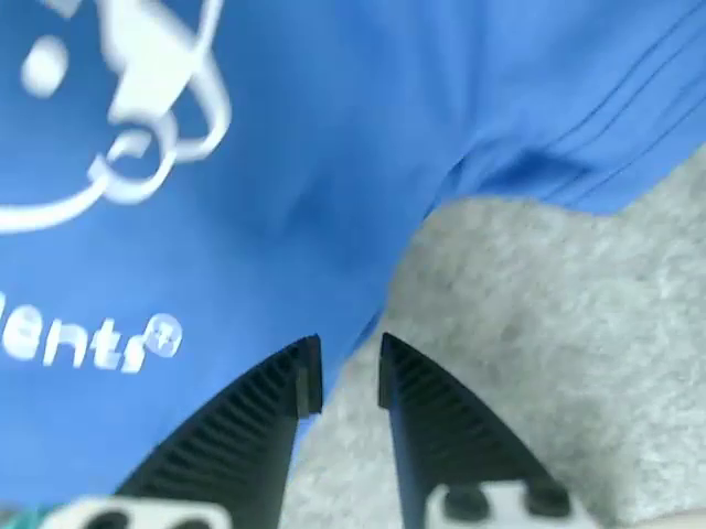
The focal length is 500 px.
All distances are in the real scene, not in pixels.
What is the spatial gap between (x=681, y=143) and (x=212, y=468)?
14.7cm

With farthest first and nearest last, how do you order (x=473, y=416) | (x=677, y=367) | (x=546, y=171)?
(x=677, y=367) > (x=546, y=171) > (x=473, y=416)

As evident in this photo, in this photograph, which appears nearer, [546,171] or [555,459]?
[546,171]

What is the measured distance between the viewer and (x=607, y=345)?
7.48 inches

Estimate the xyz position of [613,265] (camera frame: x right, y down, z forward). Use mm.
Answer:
(89, 2, 167)

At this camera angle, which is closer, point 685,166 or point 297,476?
point 685,166

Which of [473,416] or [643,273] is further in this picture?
[643,273]

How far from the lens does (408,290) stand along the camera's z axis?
0.166 meters

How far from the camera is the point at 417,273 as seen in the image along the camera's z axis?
0.162 meters

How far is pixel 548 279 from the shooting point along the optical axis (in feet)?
0.551

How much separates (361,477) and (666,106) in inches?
7.06

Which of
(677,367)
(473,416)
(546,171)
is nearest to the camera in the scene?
(473,416)

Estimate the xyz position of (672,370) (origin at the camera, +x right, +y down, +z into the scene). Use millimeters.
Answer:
(131, 45, 201)

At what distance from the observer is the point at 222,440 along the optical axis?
0.094 metres

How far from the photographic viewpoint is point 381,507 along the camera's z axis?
0.761 feet

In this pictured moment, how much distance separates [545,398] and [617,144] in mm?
109

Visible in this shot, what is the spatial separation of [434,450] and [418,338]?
91 millimetres

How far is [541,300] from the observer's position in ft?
0.568

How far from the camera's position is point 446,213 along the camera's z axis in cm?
14.5

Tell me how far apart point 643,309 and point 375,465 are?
123 mm

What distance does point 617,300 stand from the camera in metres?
0.177

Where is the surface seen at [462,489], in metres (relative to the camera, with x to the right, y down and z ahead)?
(0.018, 0.035, 0.077)

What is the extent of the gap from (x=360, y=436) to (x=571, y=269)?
0.350ft
